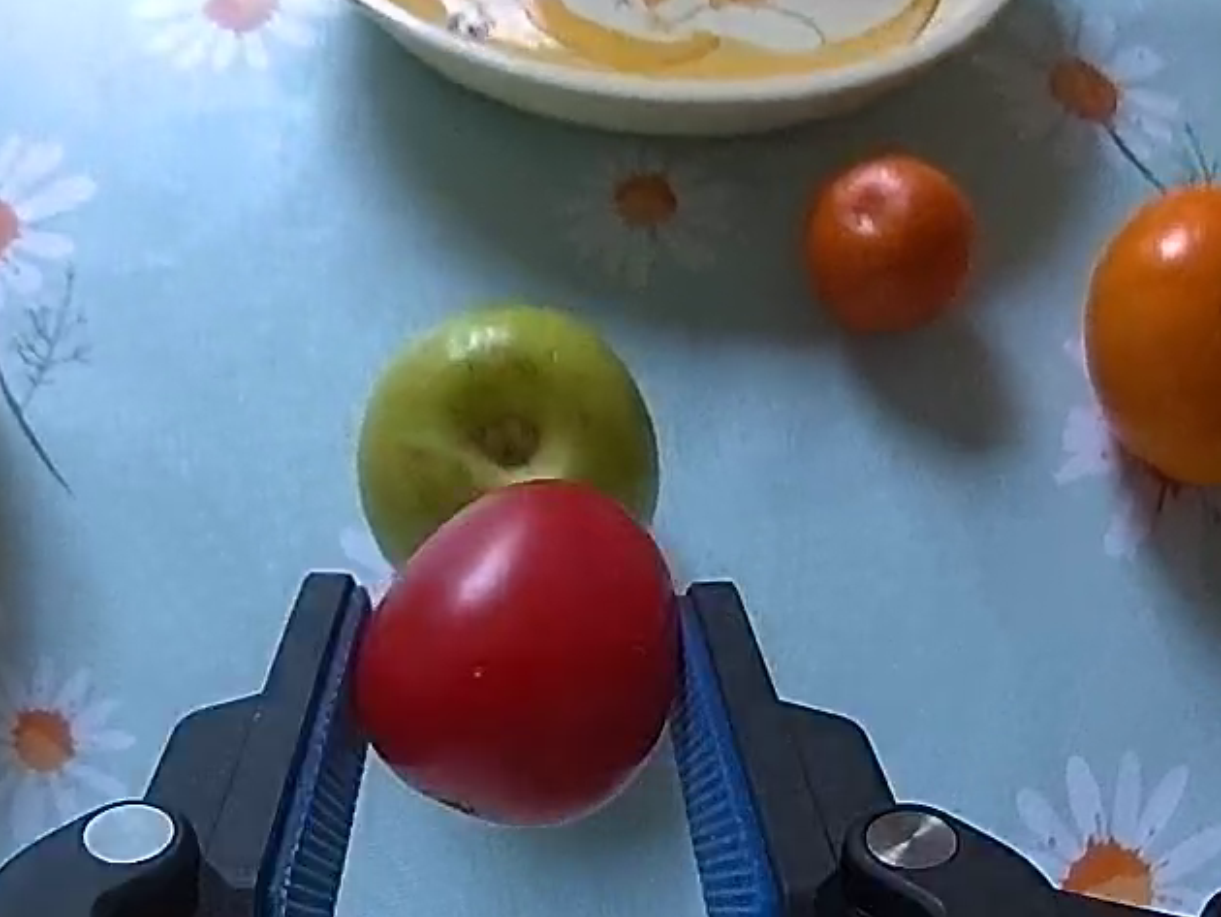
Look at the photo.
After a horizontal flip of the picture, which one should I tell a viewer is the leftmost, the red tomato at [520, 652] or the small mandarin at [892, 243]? the small mandarin
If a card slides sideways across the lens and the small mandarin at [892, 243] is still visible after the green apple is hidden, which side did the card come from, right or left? left
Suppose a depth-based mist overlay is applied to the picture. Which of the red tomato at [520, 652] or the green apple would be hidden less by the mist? the red tomato
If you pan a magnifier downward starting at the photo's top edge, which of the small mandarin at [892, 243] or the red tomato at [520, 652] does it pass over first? the small mandarin
